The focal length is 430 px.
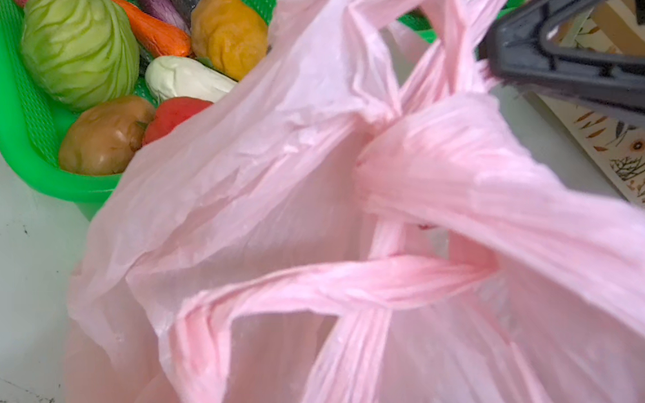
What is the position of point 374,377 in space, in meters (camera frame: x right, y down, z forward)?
(0.011, 0.038, 0.102)

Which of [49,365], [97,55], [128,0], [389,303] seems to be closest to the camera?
[389,303]

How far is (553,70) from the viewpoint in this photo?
0.143 m

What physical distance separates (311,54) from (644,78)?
98 mm

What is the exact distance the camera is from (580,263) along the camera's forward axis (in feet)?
0.282

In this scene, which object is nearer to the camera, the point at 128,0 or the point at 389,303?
the point at 389,303

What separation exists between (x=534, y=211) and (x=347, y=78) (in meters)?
0.046

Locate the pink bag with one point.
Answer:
(456,305)

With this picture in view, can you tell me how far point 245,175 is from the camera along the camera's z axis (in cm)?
10.1

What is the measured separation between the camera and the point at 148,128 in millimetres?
297

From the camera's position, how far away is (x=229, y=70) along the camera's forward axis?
371mm

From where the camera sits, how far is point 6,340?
0.247 metres

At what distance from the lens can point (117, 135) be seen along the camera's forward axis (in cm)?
28.9

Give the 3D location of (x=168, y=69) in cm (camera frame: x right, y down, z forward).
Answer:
(-13.2, -10.5, 35.4)

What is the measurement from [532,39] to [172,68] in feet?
0.947

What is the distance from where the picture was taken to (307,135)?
103 millimetres

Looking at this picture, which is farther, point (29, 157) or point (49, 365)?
point (49, 365)

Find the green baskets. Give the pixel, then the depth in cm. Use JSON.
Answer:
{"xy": [1, 38], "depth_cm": 26.9}

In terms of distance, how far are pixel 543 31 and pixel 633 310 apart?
0.085m
